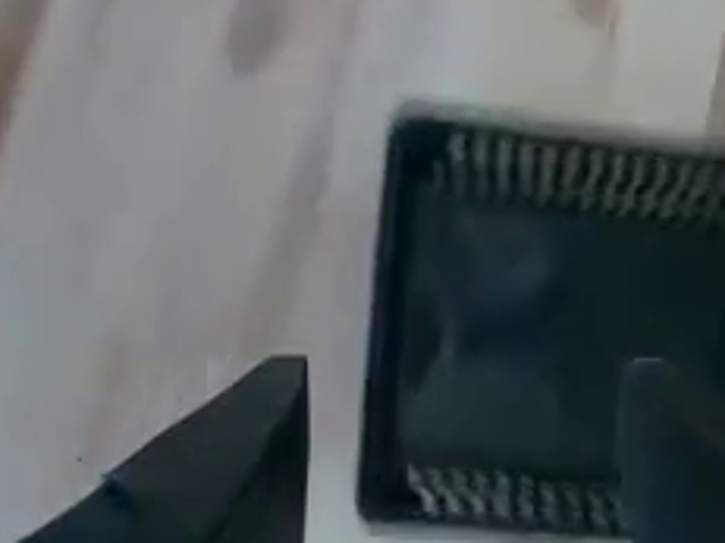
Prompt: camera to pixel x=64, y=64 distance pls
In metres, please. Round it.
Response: I'd say 0.32 metres.

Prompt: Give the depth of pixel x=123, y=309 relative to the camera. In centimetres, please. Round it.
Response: Maybe 32 centimetres.

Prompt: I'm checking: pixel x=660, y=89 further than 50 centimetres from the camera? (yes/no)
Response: No

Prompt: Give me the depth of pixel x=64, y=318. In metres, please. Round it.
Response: Maybe 0.32 metres.

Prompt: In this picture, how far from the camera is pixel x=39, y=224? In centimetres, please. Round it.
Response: The depth is 32 centimetres.

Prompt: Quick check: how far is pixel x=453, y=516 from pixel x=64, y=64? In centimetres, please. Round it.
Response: I get 18 centimetres.

